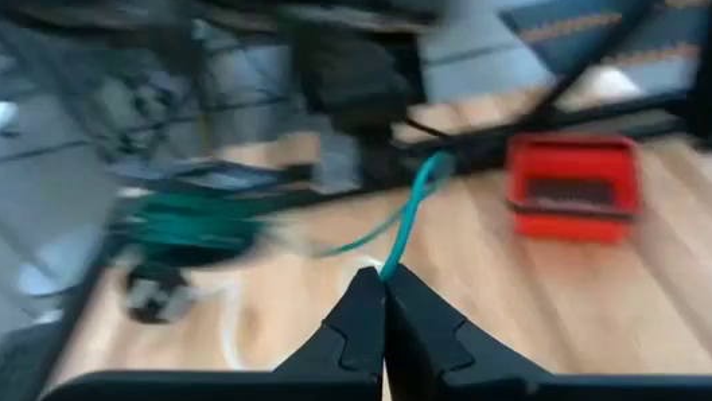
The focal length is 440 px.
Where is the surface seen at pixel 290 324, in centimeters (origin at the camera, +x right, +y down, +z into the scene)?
(-6.4, 12.1, 42.0)

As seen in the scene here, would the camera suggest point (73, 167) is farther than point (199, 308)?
Yes

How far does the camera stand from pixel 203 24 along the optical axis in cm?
18.0

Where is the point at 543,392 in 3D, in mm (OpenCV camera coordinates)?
(16, 16, 37)

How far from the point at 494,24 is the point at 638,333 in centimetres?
262.3

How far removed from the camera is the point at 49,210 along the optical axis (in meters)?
2.095

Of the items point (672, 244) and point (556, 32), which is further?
point (556, 32)

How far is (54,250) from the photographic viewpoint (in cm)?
183.1

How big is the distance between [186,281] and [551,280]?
0.357 m

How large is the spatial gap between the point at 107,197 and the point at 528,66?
2160 millimetres

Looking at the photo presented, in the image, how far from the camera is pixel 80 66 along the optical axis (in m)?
2.120

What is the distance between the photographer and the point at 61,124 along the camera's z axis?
2.890m

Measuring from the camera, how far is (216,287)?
0.477m

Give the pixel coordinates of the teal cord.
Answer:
(392,252)

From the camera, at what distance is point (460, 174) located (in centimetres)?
53.3

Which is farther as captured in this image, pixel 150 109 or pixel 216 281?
pixel 150 109

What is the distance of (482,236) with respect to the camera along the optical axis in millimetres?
455

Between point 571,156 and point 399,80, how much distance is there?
0.663 ft
